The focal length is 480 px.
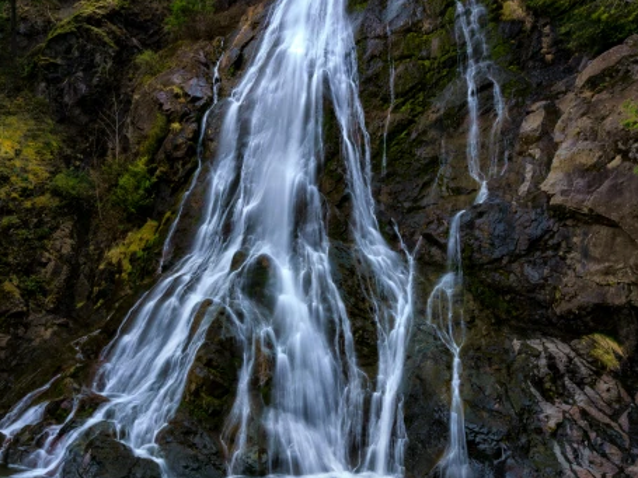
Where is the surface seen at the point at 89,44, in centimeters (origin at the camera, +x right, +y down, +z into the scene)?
(-922, -778, 1825)

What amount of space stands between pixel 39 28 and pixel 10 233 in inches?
479

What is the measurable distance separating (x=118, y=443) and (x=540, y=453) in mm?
7026

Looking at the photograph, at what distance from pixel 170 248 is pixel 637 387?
421 inches

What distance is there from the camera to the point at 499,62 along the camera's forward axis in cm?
1333

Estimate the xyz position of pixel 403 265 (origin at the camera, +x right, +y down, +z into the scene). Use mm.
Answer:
(1876, 631, 11722)

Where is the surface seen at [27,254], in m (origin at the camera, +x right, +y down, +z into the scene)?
(-8.65, 0.45, 13.19)

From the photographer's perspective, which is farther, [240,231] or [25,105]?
[25,105]

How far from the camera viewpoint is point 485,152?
12296mm

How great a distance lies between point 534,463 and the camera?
815 centimetres

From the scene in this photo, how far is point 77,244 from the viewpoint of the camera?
46.6 feet

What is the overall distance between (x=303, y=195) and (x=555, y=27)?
739 cm

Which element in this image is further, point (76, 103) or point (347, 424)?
point (76, 103)

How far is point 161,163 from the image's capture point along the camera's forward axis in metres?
15.1

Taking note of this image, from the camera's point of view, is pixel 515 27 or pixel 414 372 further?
pixel 515 27

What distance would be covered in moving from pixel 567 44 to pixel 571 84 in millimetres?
1334

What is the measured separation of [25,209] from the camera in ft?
45.6

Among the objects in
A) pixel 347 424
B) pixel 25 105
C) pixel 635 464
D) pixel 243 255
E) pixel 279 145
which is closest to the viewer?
pixel 635 464

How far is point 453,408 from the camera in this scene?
910cm

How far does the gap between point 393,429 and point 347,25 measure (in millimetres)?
12050

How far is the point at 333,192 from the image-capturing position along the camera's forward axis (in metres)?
13.2

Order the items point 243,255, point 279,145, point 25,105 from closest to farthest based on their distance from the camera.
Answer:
point 243,255 < point 279,145 < point 25,105

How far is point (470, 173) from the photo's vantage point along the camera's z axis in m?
12.2
